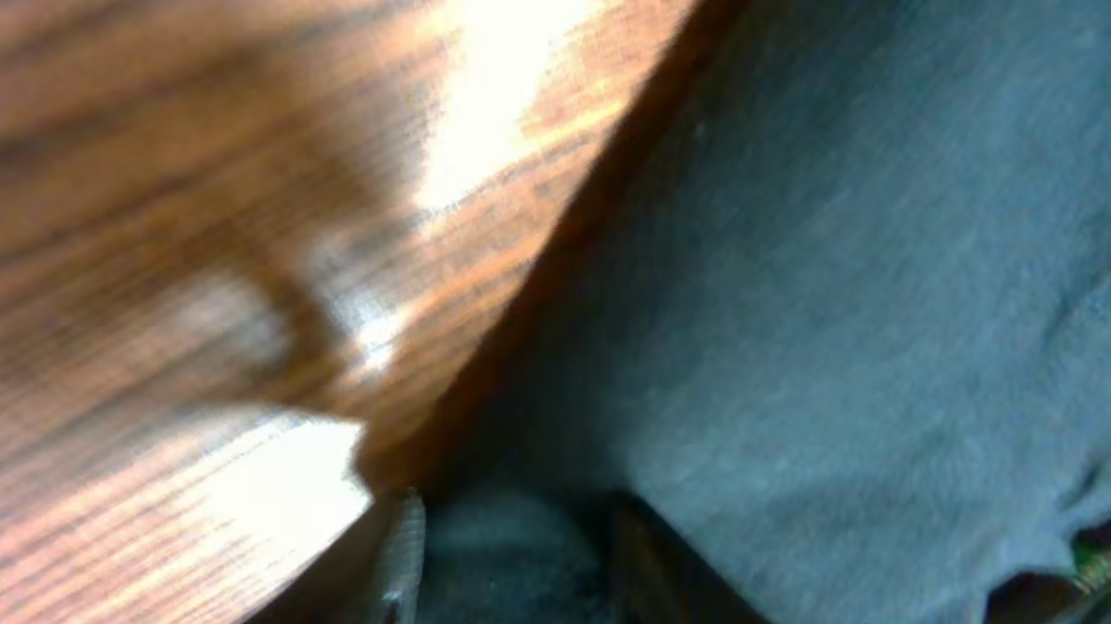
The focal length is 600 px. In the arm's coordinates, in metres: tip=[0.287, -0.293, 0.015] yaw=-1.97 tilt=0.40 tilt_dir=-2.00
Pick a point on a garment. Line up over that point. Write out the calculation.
Garment: at (817, 358)
Where the gripper would land: (479, 451)
Offset right in the image ≈ 0.069 m
Offset up in the image ≈ 0.009 m
Image right, in the arm's axes = (cos(yaw), sin(yaw)) = (cos(-1.97), sin(-1.97)) = (-0.389, -0.921)
Image up, in the arm's axes = (-sin(yaw), cos(yaw)) = (0.921, -0.389)
Move = offset right · image right + offset up · image up = 0.069 · (-0.389, -0.921) + 0.009 · (0.921, -0.389) = (-0.019, -0.067) m
Target = tip + move = (0.287, -0.293) + (-0.019, -0.067) = (0.268, -0.360) m
Length of the move = √((-0.019)² + (-0.067)²) = 0.070 m
Lined up before the move (within 0.02 m)? 0.070 ≥ 0.02, so no
